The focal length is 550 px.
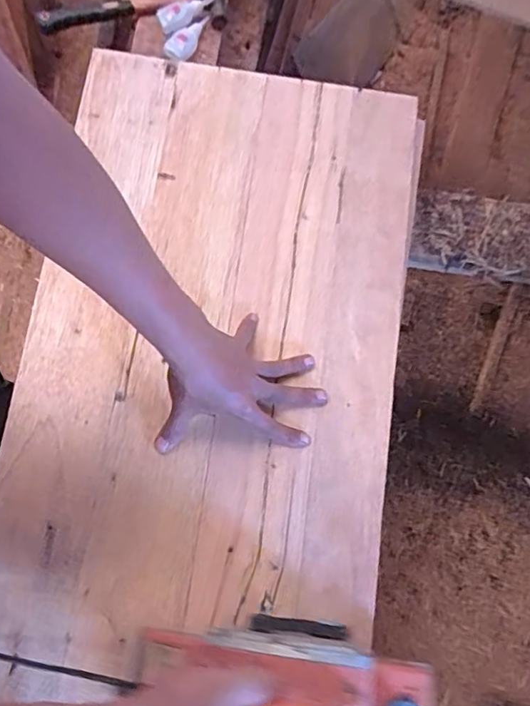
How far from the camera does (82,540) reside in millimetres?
507

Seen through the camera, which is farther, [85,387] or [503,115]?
[503,115]

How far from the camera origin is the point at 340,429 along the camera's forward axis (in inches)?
23.28

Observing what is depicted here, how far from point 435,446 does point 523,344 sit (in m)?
0.390

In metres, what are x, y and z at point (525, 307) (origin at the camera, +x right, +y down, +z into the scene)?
(0.673, -0.097, 1.547)

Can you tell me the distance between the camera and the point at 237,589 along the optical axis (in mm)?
515

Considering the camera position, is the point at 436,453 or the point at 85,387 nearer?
the point at 85,387

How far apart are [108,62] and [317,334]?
444 millimetres

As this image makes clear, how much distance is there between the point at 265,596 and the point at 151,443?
0.635 feet

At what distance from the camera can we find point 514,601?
1187 mm

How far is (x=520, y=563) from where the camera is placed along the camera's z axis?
4.056 feet

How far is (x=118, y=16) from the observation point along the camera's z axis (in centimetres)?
93.9

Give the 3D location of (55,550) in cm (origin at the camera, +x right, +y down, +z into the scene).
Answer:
(-20.8, 19.8, 50.4)

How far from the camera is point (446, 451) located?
4.487 feet

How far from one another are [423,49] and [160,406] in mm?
1494

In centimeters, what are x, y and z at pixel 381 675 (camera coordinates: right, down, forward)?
(10.3, 28.6, 45.0)

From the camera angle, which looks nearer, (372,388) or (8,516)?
(8,516)

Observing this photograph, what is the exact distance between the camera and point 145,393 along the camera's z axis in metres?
0.575

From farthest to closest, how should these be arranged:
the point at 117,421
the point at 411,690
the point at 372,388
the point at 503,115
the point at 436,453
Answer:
the point at 503,115 > the point at 436,453 > the point at 372,388 > the point at 117,421 > the point at 411,690

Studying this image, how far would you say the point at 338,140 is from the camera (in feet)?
2.423

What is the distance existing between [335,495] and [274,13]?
1348mm

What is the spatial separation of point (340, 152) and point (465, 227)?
0.203 metres

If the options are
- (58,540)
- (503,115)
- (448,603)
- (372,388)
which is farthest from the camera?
(503,115)
